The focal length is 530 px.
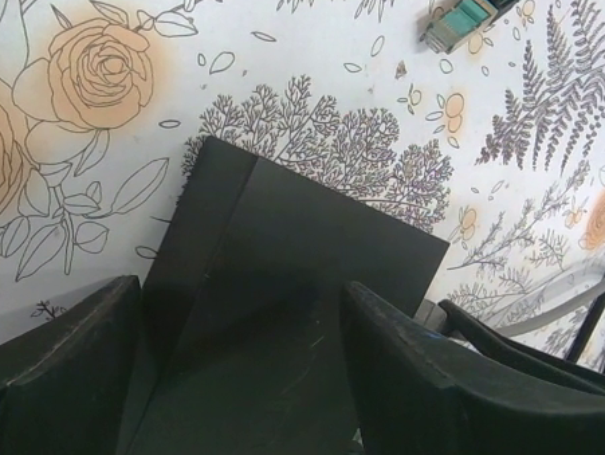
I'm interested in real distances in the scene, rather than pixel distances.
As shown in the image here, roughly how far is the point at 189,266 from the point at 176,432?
0.05m

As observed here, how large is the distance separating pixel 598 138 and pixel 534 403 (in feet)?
0.93

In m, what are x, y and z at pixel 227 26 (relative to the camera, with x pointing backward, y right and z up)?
(-0.139, -0.020, 0.054)

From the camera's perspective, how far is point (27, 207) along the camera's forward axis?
0.396 ft

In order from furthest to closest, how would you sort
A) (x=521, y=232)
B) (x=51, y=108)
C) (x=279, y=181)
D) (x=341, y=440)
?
(x=521, y=232), (x=341, y=440), (x=279, y=181), (x=51, y=108)

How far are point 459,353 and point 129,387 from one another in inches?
3.61

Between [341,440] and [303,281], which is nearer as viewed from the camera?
[303,281]

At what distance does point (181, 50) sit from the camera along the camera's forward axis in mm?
133

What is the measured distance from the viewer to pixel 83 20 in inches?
4.53

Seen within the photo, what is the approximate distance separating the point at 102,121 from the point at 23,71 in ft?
0.07

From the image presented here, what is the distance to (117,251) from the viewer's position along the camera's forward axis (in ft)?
0.46

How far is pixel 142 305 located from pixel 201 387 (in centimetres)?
2.9

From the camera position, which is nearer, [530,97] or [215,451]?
[215,451]

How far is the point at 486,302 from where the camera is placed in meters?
0.29

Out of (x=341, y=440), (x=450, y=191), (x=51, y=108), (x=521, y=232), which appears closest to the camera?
(x=51, y=108)

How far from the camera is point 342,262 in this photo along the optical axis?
16.3 cm

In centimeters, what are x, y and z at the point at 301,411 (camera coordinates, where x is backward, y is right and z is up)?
(-17.7, -0.1, -6.2)

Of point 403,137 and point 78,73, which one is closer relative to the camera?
point 78,73

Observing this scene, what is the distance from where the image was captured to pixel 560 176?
0.965 feet

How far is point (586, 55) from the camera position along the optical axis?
0.874 feet

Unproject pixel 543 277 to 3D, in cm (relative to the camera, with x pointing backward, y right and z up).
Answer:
(-32.8, 14.2, -2.9)

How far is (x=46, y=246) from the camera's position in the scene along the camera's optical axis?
0.417ft

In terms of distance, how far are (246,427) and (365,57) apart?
0.409 ft
